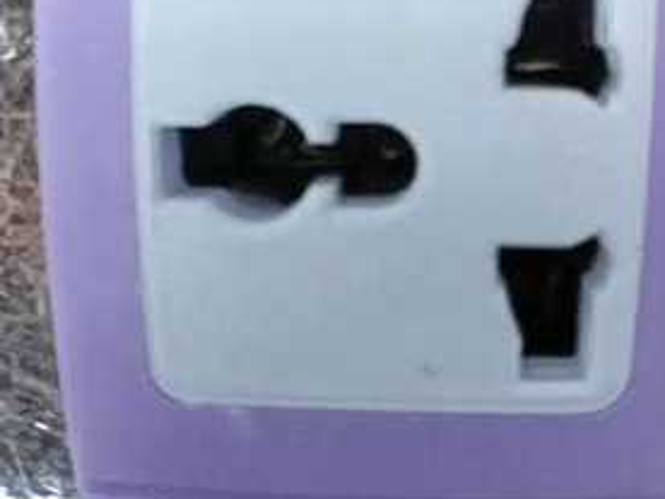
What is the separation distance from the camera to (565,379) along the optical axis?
56 millimetres

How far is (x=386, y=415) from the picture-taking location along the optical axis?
5.7cm

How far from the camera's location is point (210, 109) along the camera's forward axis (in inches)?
2.08

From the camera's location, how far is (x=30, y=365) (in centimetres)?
9.4

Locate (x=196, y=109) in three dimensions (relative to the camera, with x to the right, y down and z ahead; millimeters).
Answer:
(-9, -9, 53)

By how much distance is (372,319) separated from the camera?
0.055 meters

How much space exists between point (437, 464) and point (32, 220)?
0.055 m

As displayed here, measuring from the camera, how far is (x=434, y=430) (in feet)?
0.187

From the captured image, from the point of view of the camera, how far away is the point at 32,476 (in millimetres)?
98

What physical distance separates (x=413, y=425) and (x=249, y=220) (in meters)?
0.018

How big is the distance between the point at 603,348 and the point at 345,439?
0.063 feet

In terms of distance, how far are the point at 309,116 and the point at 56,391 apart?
0.058 m

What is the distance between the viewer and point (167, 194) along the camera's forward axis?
0.055m

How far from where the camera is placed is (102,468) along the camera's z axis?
0.199 ft

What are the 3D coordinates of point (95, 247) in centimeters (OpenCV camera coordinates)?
(-1.7, 0.0, 5.6)

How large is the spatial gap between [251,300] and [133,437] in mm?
15

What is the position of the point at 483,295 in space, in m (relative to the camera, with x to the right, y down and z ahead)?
(0.010, 0.003, 0.054)
